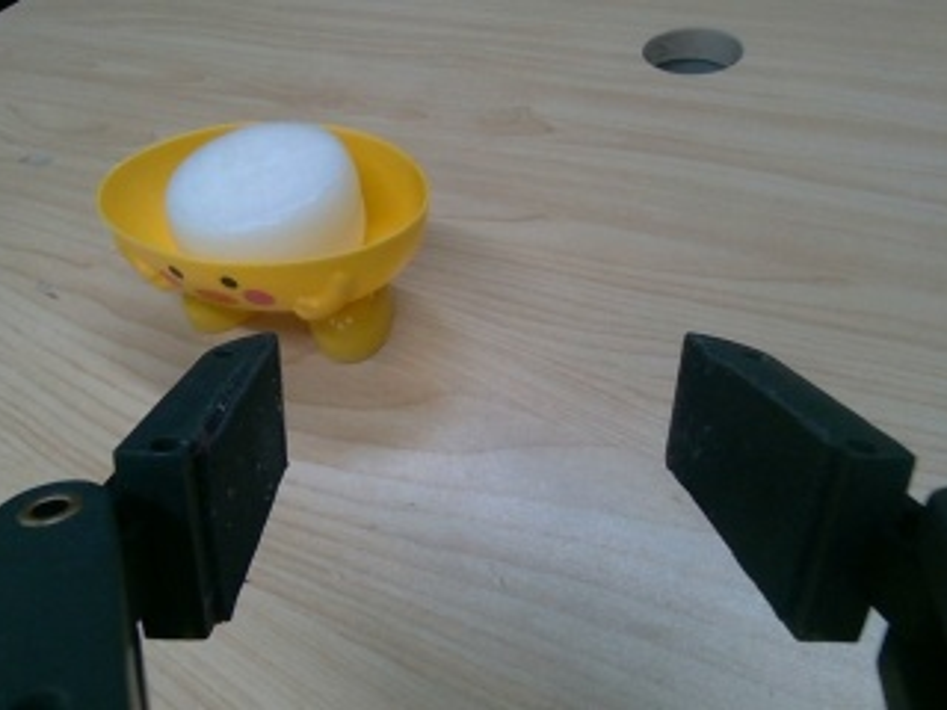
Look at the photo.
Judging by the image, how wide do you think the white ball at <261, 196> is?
Looks like 6.3 centimeters.
